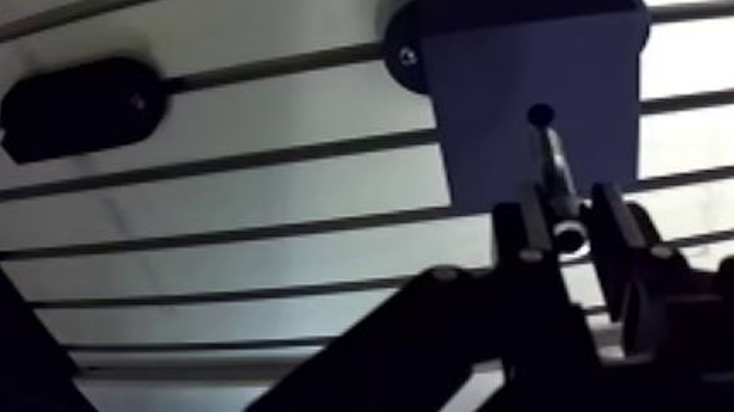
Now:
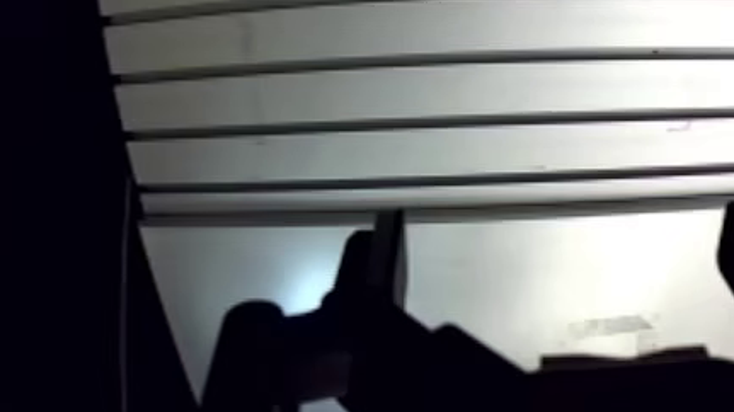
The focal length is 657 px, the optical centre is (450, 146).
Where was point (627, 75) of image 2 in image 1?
hidden
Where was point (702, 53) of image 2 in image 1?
[725, 168]
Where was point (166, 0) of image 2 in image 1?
[14, 179]
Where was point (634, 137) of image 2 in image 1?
hidden
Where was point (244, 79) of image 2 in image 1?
[130, 254]
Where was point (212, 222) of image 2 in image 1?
[148, 378]
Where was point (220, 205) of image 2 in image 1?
[152, 360]
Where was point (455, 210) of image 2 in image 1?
hidden
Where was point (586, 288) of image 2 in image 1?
hidden
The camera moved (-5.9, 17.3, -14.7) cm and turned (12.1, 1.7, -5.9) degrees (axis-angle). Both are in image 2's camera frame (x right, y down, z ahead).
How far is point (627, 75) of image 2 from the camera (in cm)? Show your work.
In image 1: hidden, so can't triangulate
Depth by eye: about 48.8 cm
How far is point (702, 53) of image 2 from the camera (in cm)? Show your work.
In image 1: (725, 168)
Lens distortion: too large to triangulate
Depth by eye: about 48.5 cm
